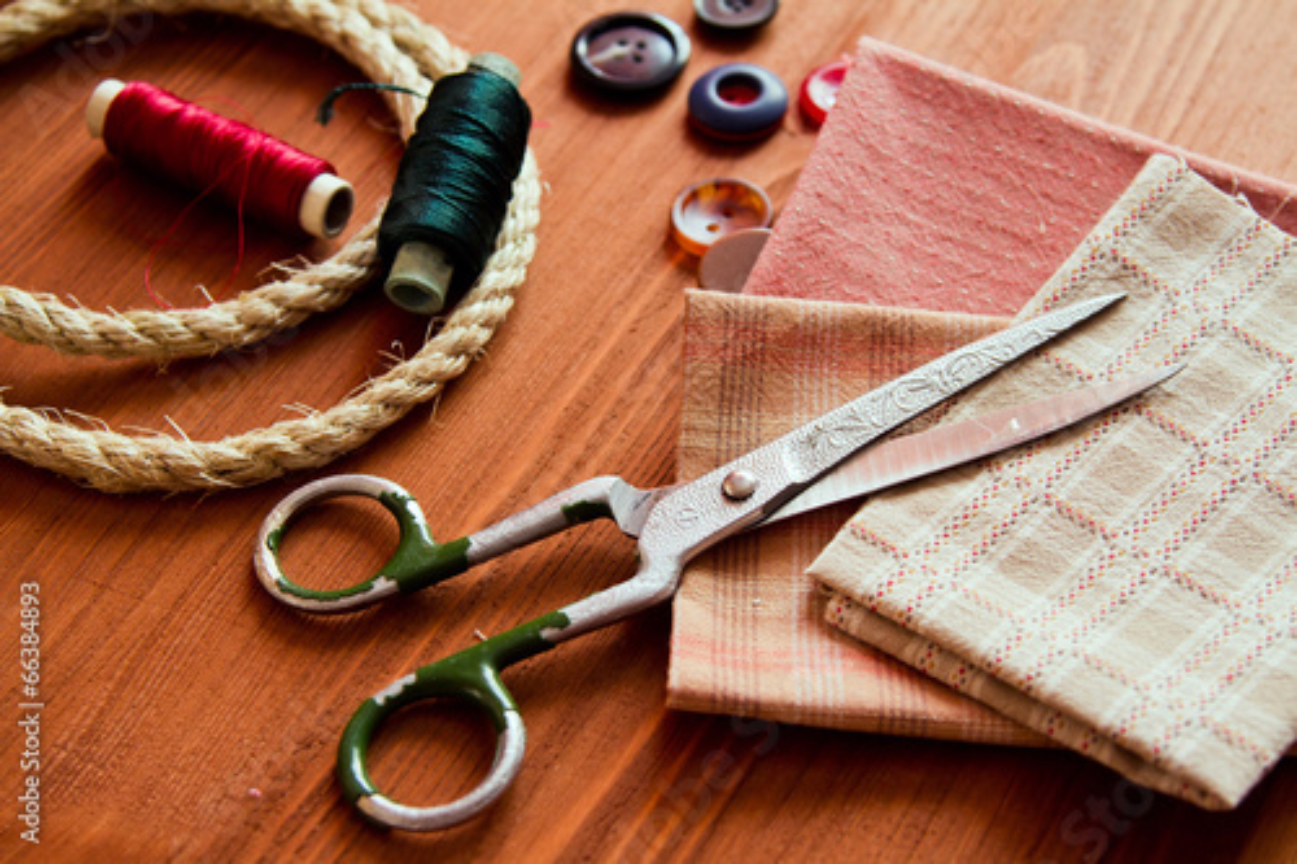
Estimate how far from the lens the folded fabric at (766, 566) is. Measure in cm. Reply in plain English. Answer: Along the camera's viewing axis, the folded fabric at (766, 566) is 36.0 cm out.
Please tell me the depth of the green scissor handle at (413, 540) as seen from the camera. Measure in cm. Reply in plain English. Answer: The green scissor handle at (413, 540) sits 36.4 cm from the camera.
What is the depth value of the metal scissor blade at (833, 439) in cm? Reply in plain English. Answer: From where the picture was taken, the metal scissor blade at (833, 439) is about 35.9 cm away.
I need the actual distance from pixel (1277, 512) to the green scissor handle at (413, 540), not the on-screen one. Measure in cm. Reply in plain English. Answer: The straight-line distance between pixel (1277, 512) and the green scissor handle at (413, 540) is 17.5 cm.
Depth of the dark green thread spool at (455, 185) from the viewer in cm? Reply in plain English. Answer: In this image, the depth of the dark green thread spool at (455, 185) is roughly 40.5 cm.
